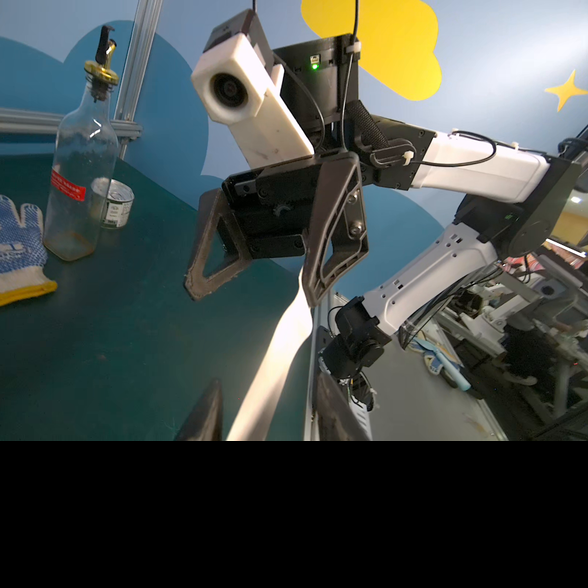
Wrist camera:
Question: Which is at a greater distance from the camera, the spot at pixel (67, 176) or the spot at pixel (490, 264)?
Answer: The spot at pixel (490, 264)

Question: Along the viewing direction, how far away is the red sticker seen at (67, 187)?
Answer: Around 11.6 in

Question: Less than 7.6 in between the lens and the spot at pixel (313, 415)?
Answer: No

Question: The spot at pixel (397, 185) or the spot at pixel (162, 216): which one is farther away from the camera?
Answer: The spot at pixel (162, 216)

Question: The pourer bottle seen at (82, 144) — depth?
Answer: Around 11.2 in

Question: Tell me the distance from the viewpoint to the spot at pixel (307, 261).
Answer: Around 4.9 in

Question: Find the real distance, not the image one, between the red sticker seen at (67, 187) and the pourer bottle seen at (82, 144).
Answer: Around 2.3 in

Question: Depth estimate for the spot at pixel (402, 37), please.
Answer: Around 22.6 in

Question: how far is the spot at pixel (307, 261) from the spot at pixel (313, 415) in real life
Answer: Around 14.5 in

